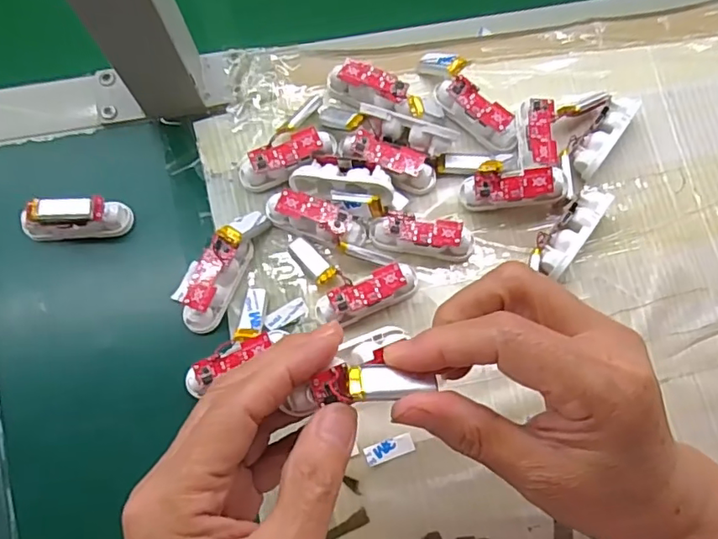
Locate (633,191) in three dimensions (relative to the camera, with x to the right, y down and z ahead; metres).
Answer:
(0.173, -0.049, 0.346)

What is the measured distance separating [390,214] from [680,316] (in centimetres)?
18.1

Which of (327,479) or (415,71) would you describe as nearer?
(327,479)

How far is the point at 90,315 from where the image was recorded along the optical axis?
0.329 m

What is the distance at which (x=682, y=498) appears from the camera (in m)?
0.205

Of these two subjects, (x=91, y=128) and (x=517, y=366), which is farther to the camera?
(x=91, y=128)

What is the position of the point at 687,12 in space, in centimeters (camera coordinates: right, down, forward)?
(22.7, -17.7, 38.4)

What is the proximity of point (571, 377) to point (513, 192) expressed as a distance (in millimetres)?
160

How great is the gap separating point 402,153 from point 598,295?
144 mm

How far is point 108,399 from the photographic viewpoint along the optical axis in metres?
0.319

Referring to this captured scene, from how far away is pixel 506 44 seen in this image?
0.378 meters

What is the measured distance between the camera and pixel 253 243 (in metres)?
0.335

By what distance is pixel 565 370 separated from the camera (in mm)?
183

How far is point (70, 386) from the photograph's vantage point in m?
0.317

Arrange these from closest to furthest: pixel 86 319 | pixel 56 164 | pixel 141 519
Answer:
pixel 141 519, pixel 86 319, pixel 56 164

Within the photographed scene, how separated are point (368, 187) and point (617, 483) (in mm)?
200

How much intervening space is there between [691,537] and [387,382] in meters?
0.136

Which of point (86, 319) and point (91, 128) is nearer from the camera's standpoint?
point (86, 319)

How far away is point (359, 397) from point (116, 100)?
0.911 ft

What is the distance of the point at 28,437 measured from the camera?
305 mm

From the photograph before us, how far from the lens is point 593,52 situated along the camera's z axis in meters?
0.375

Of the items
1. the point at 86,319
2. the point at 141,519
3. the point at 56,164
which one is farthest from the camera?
the point at 56,164

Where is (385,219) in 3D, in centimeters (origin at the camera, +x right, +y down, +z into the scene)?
(1.6, -2.9, 32.4)
